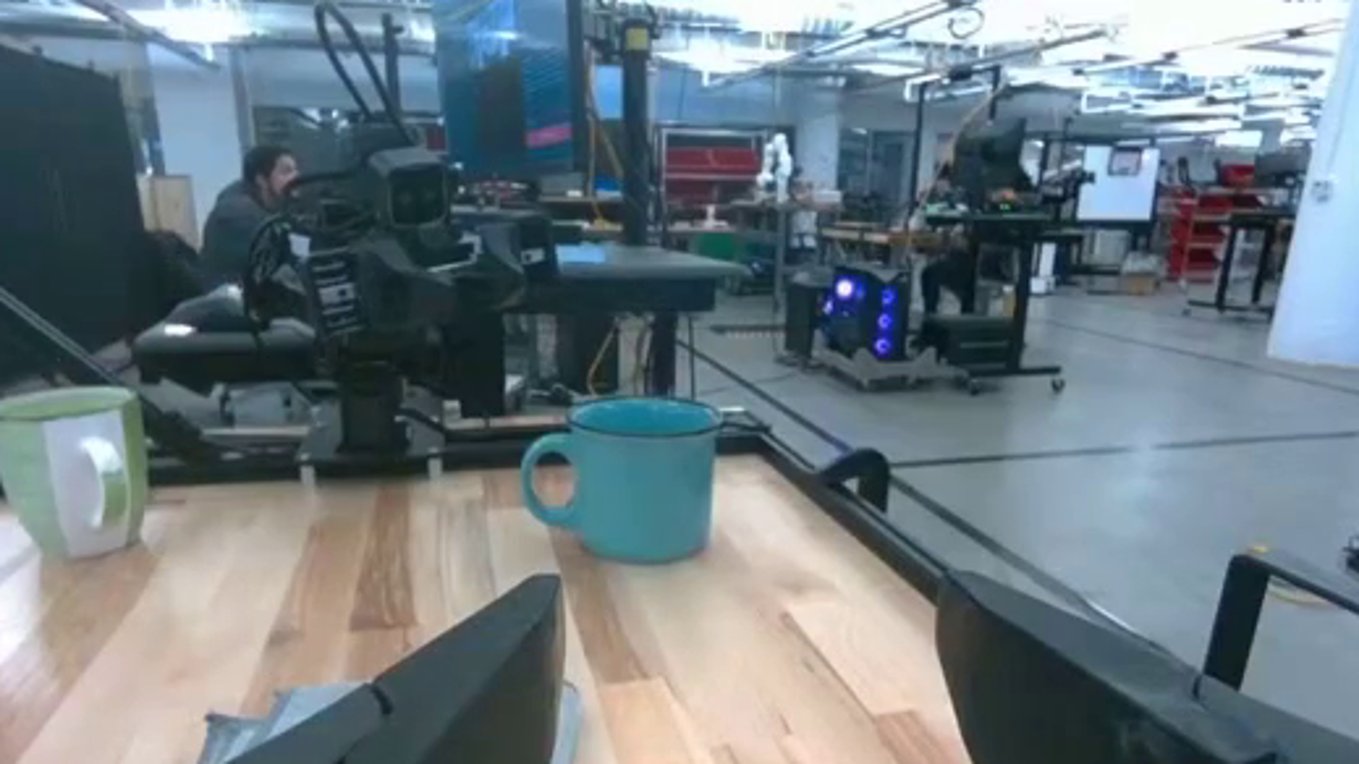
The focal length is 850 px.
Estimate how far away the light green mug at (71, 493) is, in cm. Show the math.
True size ~ 11.5 cm
Edges: (60, 391), (78, 555)
Size in the image = sqrt((78 - 60)**2 + (555 - 391)**2) = 165 px
Distance = focal length * true size / size in the image = 850 * 11.5 / 165 = 59.2 cm
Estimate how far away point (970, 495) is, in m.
3.259
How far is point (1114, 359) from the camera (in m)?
5.393
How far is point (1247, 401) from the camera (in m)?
4.636
